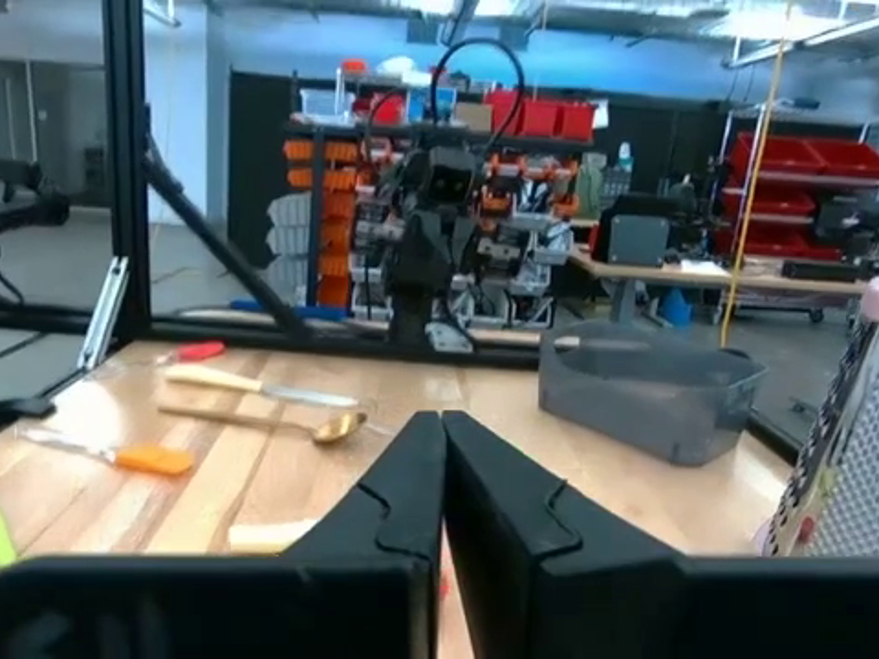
(1) How far forward of the tool tip is the metal grater at (872, 502), along the tool axis? Tell me briefly.
Solution: 161 mm ahead.
(2) What left/right and up/down correction puts the metal grater at (872, 502) dead ahead of the jaws? Tell me briefly.
Solution: 244 mm to the right and 135 mm down, then it's aligned.
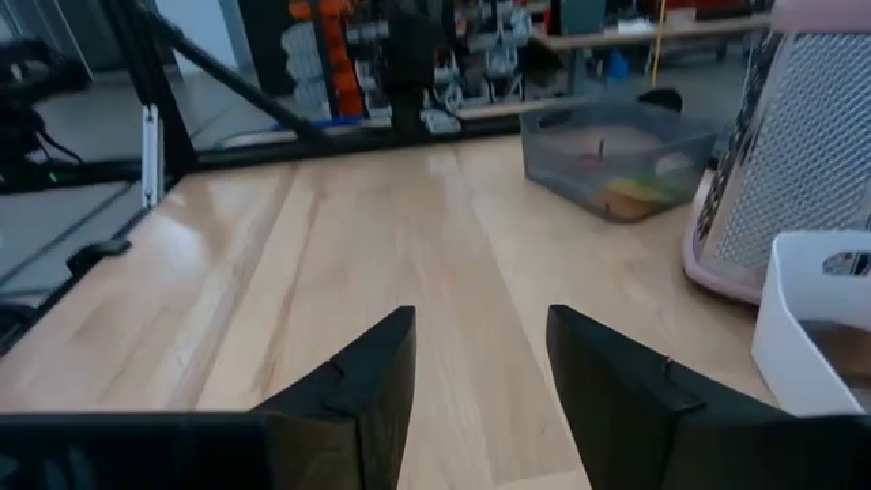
(3) How far forward of the tool tip is the grey container at (615, 154), along the tool axis? Tell me briefly.
Solution: 336 mm ahead.
